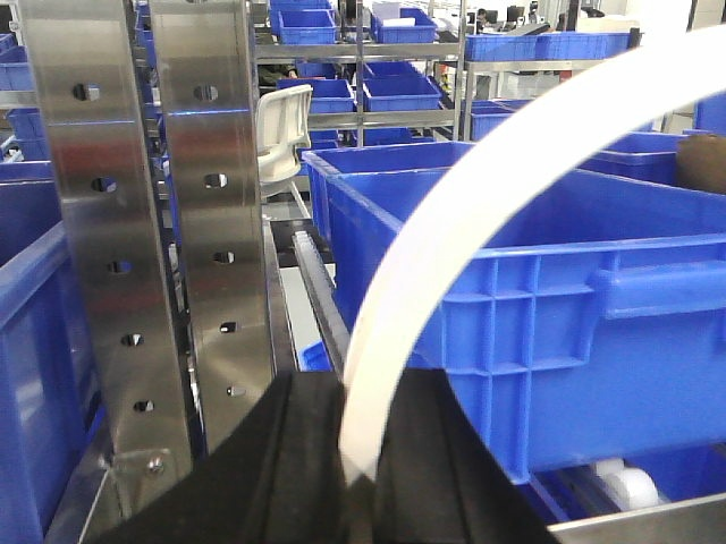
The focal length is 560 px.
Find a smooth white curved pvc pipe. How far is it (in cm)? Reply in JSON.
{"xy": [487, 193], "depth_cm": 8.9}
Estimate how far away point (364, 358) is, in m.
0.094
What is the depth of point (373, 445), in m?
0.089
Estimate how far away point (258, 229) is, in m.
0.323
